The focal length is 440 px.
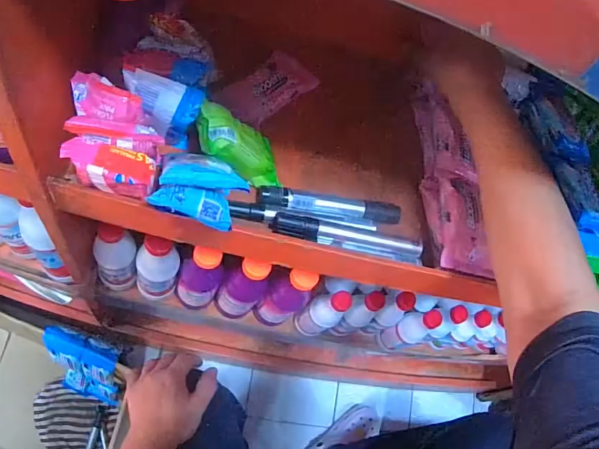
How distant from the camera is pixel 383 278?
0.378 m

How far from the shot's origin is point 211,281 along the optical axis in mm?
523

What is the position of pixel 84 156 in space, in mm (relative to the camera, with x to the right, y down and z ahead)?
(-137, -43, 257)

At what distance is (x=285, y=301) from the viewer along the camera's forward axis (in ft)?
1.784

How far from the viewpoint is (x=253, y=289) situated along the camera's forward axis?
0.523 metres

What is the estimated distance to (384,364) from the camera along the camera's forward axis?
3.040 feet

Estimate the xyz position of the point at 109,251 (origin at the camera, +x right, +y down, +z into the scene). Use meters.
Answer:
(-0.220, 0.034, 0.480)

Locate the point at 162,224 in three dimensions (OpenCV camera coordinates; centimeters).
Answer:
(-11.2, 0.0, 34.9)

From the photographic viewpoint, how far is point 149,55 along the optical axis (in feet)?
0.988

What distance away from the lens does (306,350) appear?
0.895 metres

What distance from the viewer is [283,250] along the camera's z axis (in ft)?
1.169

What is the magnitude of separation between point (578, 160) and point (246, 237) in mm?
358

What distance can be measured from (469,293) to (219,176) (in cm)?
24.8

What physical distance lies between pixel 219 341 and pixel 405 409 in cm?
49.9

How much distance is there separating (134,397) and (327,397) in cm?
59.3

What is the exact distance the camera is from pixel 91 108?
284mm
